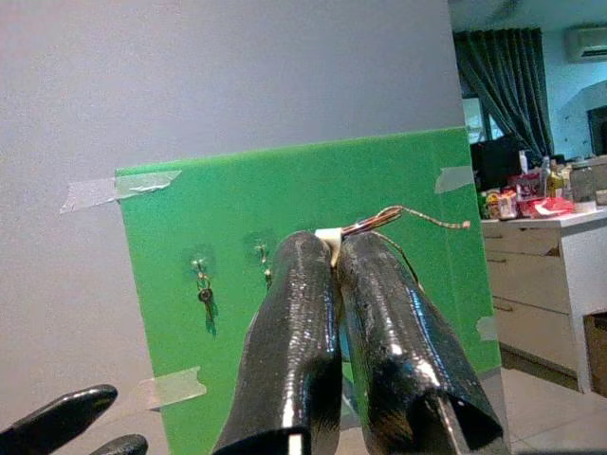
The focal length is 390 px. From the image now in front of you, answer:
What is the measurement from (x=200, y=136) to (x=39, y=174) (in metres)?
0.230

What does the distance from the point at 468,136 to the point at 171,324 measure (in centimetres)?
59.2

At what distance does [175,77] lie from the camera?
58.3 cm

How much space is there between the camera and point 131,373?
554mm

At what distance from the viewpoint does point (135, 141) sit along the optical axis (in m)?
0.567

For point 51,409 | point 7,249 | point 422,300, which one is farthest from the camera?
point 7,249

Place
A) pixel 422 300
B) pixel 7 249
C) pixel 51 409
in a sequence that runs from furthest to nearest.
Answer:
pixel 7 249 → pixel 51 409 → pixel 422 300

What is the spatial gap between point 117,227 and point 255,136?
24.8 centimetres

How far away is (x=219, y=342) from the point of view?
0.578 m

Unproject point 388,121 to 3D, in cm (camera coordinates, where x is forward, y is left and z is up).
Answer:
(66.1, -14.5, 17.9)

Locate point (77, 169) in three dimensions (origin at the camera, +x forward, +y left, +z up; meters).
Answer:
(0.548, 0.329, 0.081)

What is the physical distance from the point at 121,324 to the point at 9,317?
0.147 m

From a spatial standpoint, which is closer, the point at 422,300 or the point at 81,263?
the point at 422,300

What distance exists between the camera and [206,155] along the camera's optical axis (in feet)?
1.933

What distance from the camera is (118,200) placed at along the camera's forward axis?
55.4 centimetres

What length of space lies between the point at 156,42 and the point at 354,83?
321 millimetres

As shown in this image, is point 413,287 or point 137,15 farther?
point 137,15

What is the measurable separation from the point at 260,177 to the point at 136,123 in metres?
0.201

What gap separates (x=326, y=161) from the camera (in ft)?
2.047

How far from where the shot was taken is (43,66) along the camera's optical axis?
543mm

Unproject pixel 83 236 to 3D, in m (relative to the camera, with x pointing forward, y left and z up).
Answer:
(0.543, 0.316, -0.016)

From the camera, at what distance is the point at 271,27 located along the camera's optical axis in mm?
618
